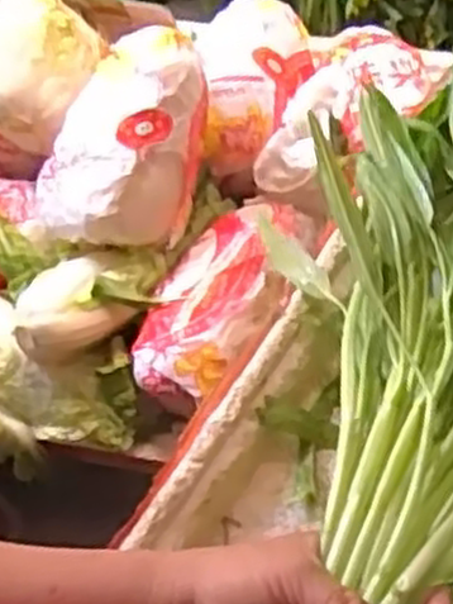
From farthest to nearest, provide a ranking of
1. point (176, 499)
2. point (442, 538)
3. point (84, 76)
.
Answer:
point (84, 76)
point (176, 499)
point (442, 538)

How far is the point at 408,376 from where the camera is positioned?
0.472 meters

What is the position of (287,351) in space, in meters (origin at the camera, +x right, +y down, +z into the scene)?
(0.036, 0.029, 0.569)

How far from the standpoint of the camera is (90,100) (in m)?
0.781

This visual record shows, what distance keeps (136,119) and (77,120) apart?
52mm

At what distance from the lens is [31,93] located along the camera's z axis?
816mm

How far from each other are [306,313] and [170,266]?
23.2 centimetres

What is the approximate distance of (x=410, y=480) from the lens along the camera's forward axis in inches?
17.36

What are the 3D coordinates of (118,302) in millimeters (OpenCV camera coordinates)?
(-81, 1, 755)

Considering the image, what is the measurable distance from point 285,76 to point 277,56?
0.019 m

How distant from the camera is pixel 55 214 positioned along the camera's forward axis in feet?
2.574

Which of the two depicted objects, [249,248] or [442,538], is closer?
[442,538]

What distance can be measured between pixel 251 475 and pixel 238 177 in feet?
1.165

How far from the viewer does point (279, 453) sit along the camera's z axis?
56.7cm

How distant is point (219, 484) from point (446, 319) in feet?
0.537

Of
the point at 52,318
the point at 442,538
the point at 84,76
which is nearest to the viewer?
the point at 442,538

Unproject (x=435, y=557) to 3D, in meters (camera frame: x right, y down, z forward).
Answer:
(0.092, 0.112, 0.416)

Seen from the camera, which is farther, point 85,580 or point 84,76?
point 84,76

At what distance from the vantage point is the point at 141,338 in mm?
753

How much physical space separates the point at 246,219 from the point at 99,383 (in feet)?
0.570

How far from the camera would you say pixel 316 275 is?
1.891 ft

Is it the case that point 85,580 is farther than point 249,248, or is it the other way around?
point 249,248

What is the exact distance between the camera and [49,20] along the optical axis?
2.694ft
